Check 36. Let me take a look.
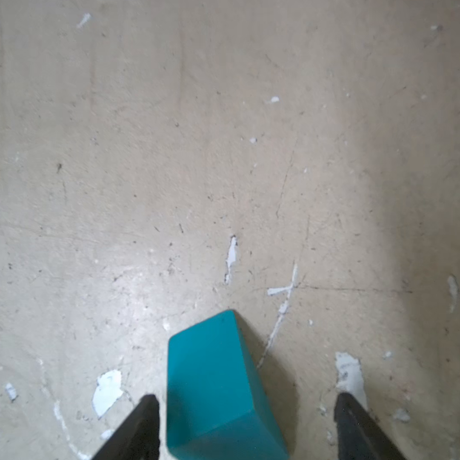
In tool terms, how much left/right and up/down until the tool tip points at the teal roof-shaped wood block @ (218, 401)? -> 0.008 m left; 0.007 m up
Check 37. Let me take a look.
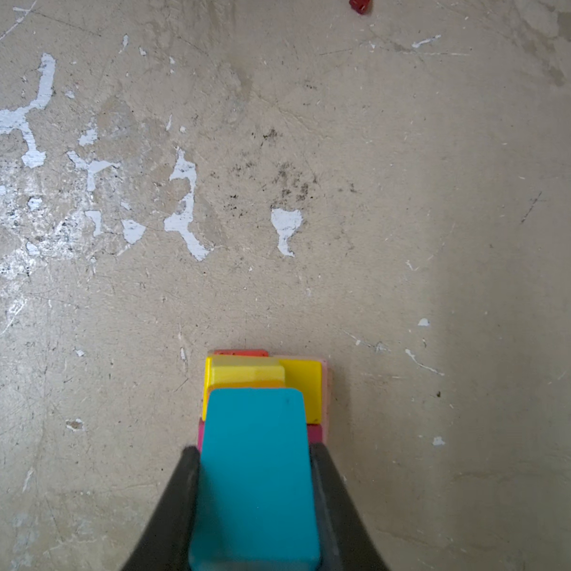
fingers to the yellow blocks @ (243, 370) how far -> 0.037 m
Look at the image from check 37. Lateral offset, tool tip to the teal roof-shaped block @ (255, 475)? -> 0.003 m right
